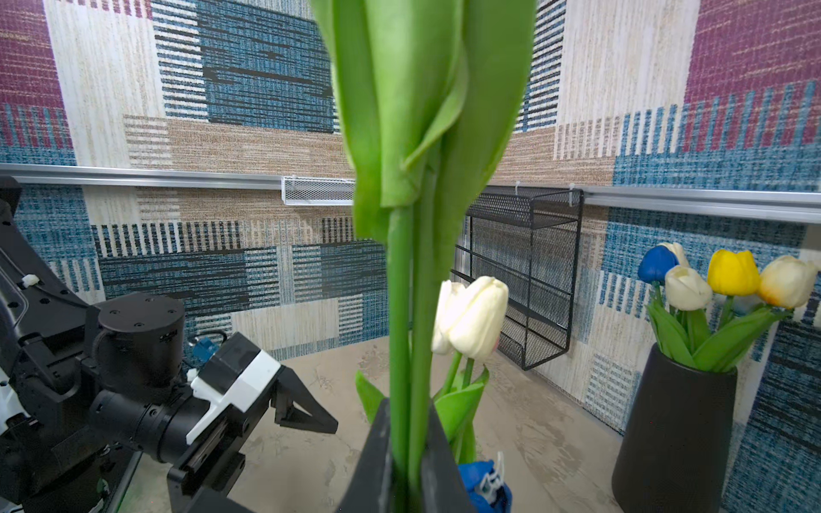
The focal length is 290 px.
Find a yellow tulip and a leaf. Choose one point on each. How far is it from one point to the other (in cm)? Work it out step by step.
Yellow tulip: at (733, 278), depth ~ 28.1 cm
Leaf: at (369, 398), depth ~ 18.2 cm
Offset across the image ~ 34.8 cm
Depth offset = 28.1 - 18.2 = 9.9 cm
Distance = sqrt(offset across the image**2 + depth offset**2) = sqrt(34.8**2 + 9.9**2) = 36.2 cm
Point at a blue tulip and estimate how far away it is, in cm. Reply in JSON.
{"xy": [660, 260], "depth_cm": 32.5}
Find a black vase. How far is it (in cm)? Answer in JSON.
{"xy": [671, 464], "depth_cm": 32.8}
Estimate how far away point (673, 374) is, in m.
0.319
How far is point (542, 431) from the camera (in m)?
0.498
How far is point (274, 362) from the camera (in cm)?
24.2
